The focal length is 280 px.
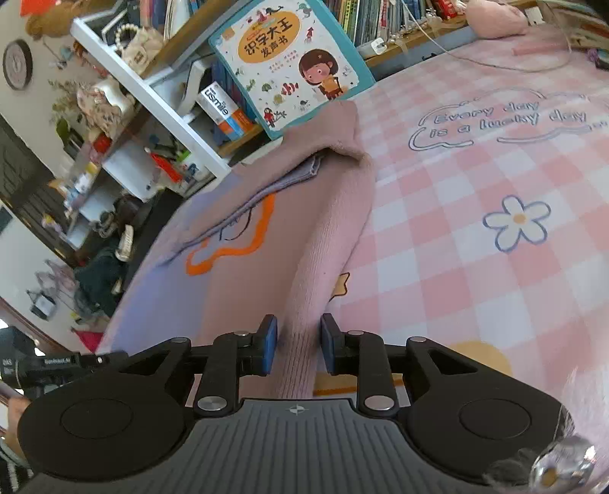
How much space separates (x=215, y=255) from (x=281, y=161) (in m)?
0.15

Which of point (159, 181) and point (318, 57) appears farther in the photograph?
point (159, 181)

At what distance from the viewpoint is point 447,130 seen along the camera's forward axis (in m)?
0.22

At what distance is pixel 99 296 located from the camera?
64.9 centimetres

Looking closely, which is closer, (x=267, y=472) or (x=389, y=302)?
(x=267, y=472)

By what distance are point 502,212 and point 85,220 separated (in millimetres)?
1570

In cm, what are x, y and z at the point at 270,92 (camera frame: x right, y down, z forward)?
(-4.8, -32.2, 50.3)

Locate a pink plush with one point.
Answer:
(495,19)

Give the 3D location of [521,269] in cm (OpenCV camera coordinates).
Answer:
(11.4, 0.8, 10.9)

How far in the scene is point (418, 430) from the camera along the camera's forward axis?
0.04 metres

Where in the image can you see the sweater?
(228, 296)

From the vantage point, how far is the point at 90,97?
20.50 inches

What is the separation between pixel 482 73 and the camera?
0.24 m

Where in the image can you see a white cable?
(478, 62)

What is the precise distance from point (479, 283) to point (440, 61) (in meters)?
0.41

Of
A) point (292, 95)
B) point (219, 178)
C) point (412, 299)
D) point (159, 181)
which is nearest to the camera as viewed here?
point (412, 299)

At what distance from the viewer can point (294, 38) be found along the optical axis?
0.42 meters

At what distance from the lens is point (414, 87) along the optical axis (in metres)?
0.32

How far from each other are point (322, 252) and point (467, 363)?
0.413 ft

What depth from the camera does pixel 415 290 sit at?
0.483 feet
